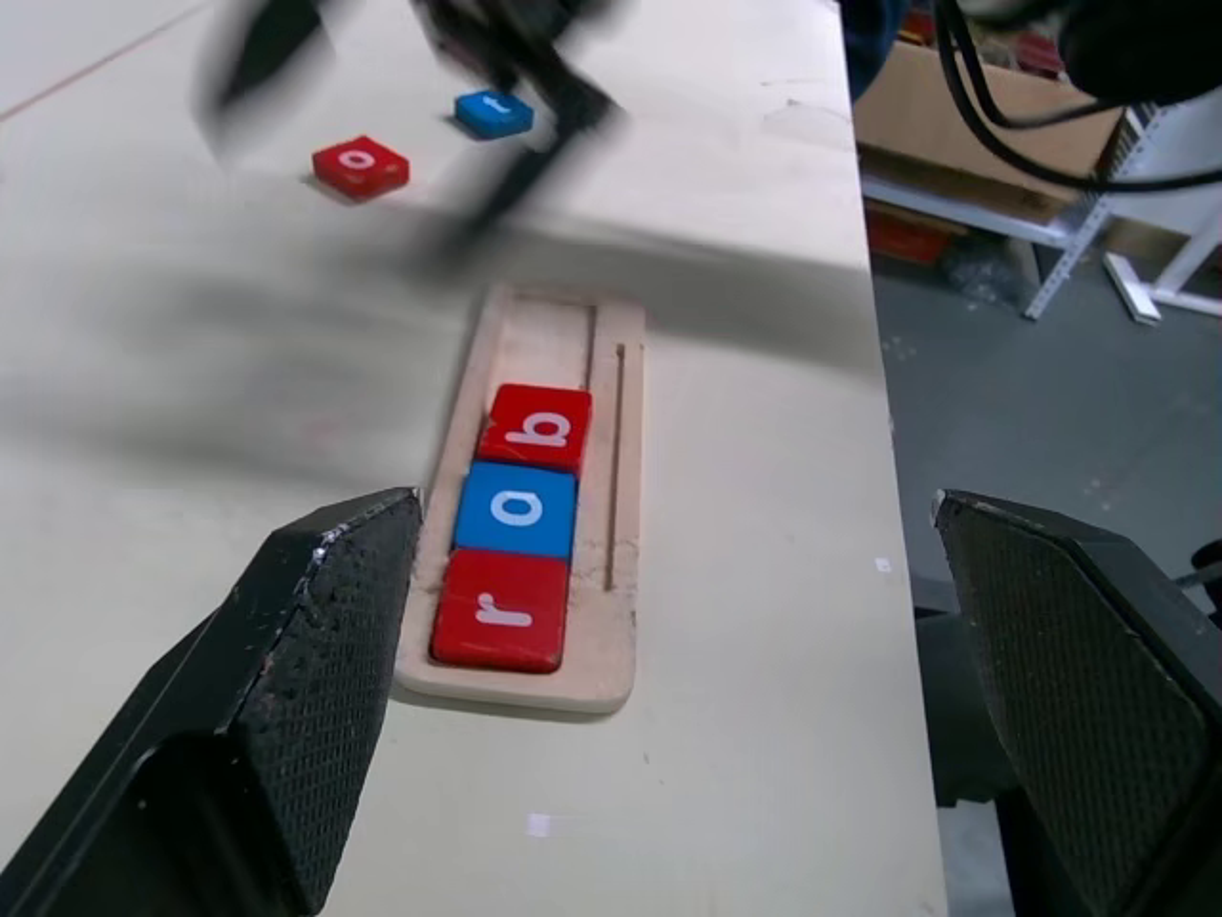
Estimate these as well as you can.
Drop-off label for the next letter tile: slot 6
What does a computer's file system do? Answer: It organizes how data is stored, named and found on a storage device.
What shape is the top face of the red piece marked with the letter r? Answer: Roughly square
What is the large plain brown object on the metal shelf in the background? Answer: A cardboard box
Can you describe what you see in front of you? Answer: A pale tabletop holds a wooden tray with red and blue letter tiles in it, and two more tiles lie loose beyond it. A blurred dark robotic gripper is moving above the table, and my own black gripper fingers are at the edges of the view. Off to the right are a grey floor and some shelving.
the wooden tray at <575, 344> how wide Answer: 6.2 centimetres
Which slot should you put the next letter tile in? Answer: The next letter tile should go in slot 6.
